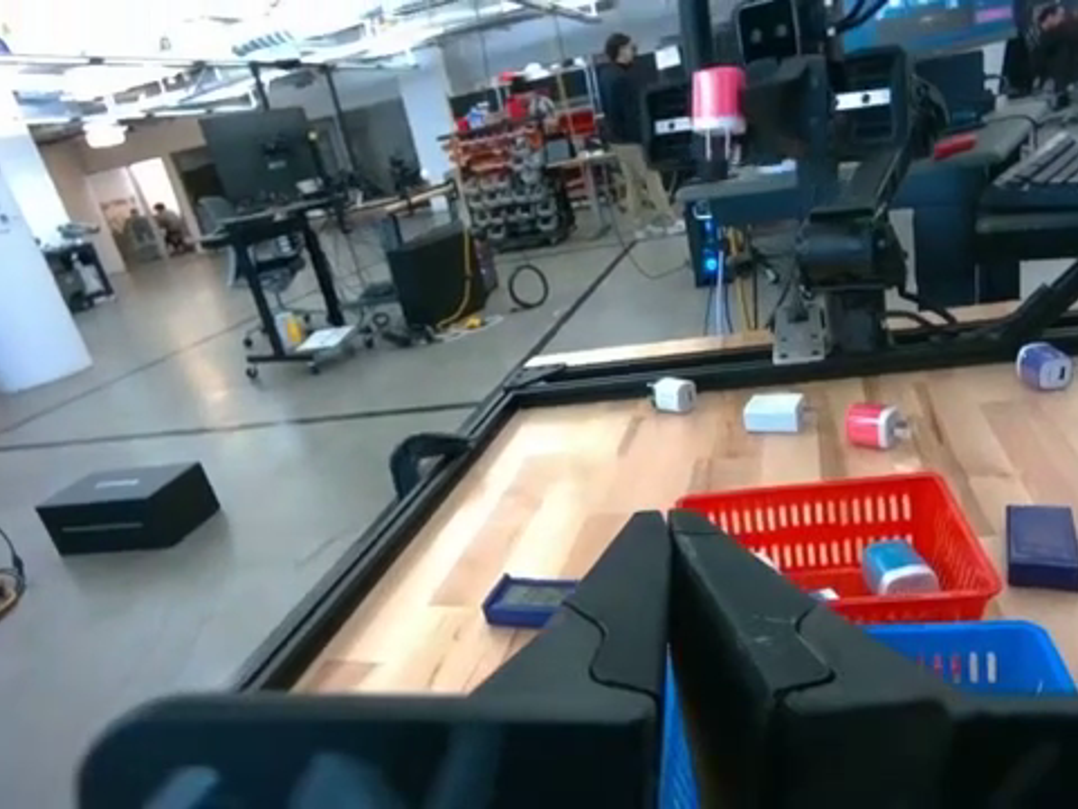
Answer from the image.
I'm curious how long the black block at (131, 508) is. Use a full sentence.
The actual length of the black block at (131, 508) is close to 24.4 inches.
I need the actual distance from the red basket at (809, 524) to the blue basket at (993, 655), not the on-screen one. Use a full sentence.
The red basket at (809, 524) and the blue basket at (993, 655) are 5.7 inches apart.
Compute the depth of the red basket at (809, 524) in camera coordinates. Use a full sentence.
The distance between the lens and the red basket at (809, 524) is 17.2 inches.
